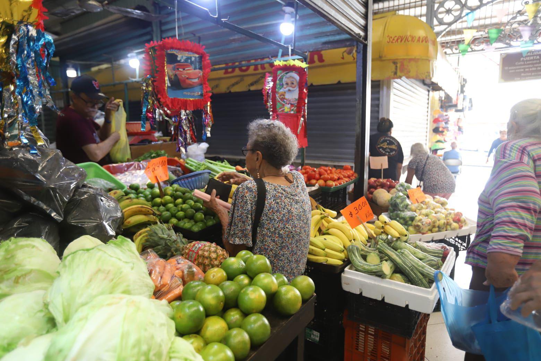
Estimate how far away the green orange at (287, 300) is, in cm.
128.2
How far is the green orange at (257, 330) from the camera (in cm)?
112.0
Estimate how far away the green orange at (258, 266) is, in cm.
141.6
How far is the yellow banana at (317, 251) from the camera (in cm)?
277.1
